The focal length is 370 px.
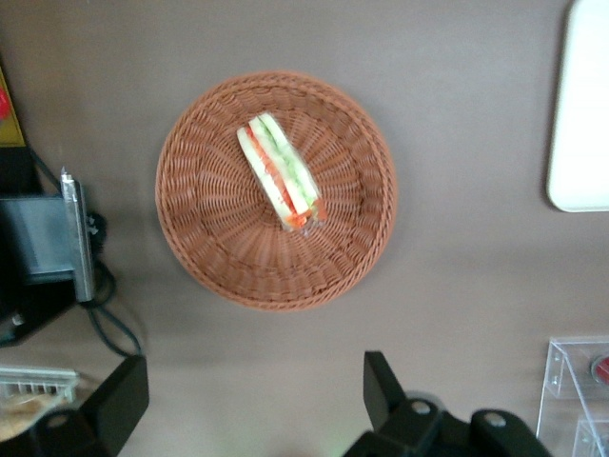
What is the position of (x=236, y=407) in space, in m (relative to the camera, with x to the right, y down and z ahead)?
(-0.114, 0.281, 0.592)

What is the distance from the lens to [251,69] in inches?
18.09

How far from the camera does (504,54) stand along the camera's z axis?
1.472 ft

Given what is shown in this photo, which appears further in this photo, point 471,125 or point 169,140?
point 471,125

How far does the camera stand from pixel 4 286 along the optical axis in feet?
1.376

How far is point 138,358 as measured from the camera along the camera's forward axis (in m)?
0.140

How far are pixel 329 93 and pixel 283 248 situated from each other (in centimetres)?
20.9

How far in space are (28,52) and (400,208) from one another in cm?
51.3

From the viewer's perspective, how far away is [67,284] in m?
0.490

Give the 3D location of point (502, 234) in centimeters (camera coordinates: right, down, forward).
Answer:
(27.0, 0.2, 50.7)

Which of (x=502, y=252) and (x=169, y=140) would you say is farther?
(x=502, y=252)

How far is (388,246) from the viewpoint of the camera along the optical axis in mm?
515

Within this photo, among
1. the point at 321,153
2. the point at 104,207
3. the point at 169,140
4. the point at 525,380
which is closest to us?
the point at 169,140

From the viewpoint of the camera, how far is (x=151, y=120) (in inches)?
18.80

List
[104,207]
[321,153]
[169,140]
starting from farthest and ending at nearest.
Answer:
[104,207] > [321,153] > [169,140]

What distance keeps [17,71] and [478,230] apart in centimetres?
63.5

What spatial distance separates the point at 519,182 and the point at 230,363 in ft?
1.605

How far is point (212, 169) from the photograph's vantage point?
0.477 m

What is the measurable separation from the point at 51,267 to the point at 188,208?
0.193 m

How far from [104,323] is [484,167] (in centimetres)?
58.8

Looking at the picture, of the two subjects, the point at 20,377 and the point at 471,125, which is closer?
the point at 471,125

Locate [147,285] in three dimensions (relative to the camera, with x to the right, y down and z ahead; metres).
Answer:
(-0.235, 0.076, 0.539)

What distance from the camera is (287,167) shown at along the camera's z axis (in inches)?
15.48
